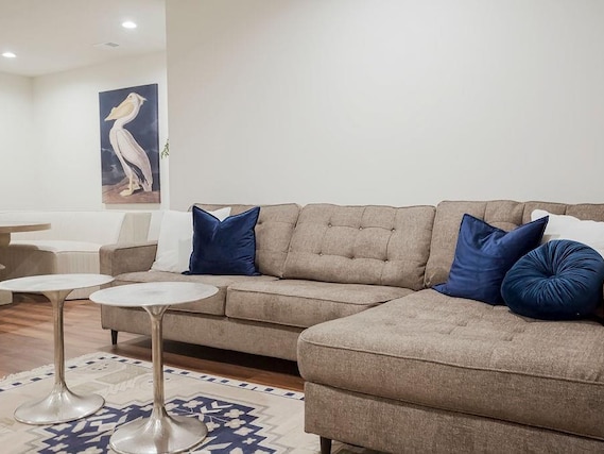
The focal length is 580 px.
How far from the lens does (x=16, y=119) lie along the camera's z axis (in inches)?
274

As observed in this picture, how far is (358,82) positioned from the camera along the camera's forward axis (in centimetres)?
360

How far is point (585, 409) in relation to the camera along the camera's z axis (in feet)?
5.03

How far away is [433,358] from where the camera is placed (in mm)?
1756

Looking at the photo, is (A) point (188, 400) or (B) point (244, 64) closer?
(A) point (188, 400)

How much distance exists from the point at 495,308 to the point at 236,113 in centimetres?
246

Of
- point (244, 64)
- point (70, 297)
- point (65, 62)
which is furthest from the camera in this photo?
point (65, 62)

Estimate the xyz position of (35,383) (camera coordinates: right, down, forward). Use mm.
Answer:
(-1326, 777, 2835)

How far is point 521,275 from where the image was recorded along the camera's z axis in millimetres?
2221

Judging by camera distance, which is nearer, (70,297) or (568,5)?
(568,5)

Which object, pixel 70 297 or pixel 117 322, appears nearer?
pixel 117 322

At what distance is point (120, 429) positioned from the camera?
2.23m

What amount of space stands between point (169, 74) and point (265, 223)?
167 centimetres

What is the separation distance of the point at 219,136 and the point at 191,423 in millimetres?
2451

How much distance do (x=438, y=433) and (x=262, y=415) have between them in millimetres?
882

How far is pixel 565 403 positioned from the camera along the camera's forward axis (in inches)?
61.3

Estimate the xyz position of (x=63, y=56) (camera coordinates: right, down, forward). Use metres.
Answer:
(-2.56, -1.82, 6.11)

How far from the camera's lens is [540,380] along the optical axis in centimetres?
159

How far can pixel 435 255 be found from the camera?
9.69 feet

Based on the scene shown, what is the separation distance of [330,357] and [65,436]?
1114 millimetres

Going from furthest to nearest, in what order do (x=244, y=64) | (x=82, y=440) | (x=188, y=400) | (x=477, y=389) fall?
(x=244, y=64) > (x=188, y=400) > (x=82, y=440) > (x=477, y=389)

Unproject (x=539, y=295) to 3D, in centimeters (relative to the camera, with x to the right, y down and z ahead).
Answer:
(86, 25, 210)

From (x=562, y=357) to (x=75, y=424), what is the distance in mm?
1840
